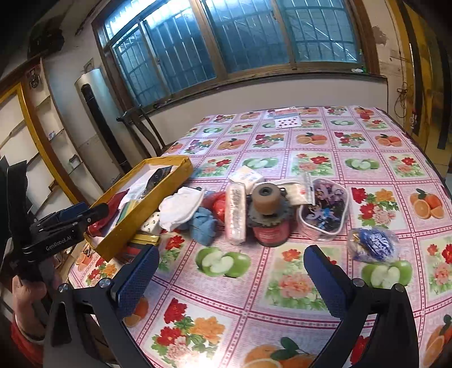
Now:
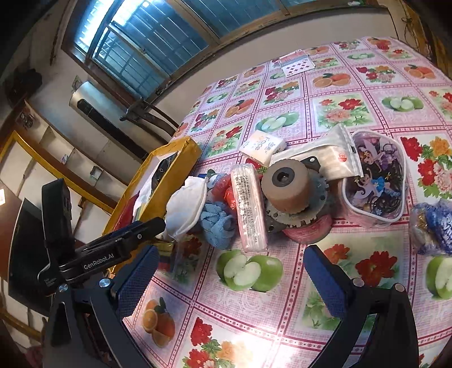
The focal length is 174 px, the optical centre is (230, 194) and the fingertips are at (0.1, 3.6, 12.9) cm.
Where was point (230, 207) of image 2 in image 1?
[217, 213]
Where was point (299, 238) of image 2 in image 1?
[265, 241]
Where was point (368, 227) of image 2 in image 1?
[315, 239]
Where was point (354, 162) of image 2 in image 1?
[310, 196]
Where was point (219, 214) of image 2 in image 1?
[209, 216]
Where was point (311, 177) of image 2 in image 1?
[280, 198]
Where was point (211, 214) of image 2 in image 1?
[203, 215]
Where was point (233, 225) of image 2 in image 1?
[217, 227]
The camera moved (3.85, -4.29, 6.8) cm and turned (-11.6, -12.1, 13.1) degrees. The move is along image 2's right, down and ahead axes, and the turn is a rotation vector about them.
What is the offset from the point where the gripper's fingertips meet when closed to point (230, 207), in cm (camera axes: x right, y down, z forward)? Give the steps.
Match in image 1: (217, 213)
Lens distortion: small
Without the rotation = (217, 213) rotated by (11.6, 12.1, -13.1) degrees = (254, 176)
Disparity in y = 176 − 207 = -31 px
Pixels from centre = 176 − 194 = -18 px
Depth = (focal length × move down − pixels from centre × move ahead) / disparity = (174 × (-4.29) − (-18) × 6.8) / (-31) = (-746.46 − (-122.4)) / (-31) = -624.06 / (-31) = 20.1 cm
Right of the camera = (x − centre x) × depth / focal length = (230 − 230) × 20.1 / 174 = 0.0 cm
Down from the camera = (y − centre y) × depth / focal length = (207 − 194) × 20.1 / 174 = 1.5 cm
From the fingertips = (right, down, depth) − fingertips = (0.0, 1.5, 20.1) − (0.1, 3.6, 12.9) = (-0.1, -2.1, 7.2) cm
Between the fingers? no
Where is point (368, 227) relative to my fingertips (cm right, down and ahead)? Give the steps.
Match in image 1: (315, 239)
Lens distortion: too large to triangulate
Depth ≈ 12.3 cm
Right of the camera ≈ 12.9 cm
Down from the camera ≈ 3.0 cm
From the fingertips = (right, down, depth) − fingertips = (12.9, 3.0, 12.3) − (0.1, 3.6, 12.9) = (12.8, -0.6, -0.6) cm
Between the fingers? no
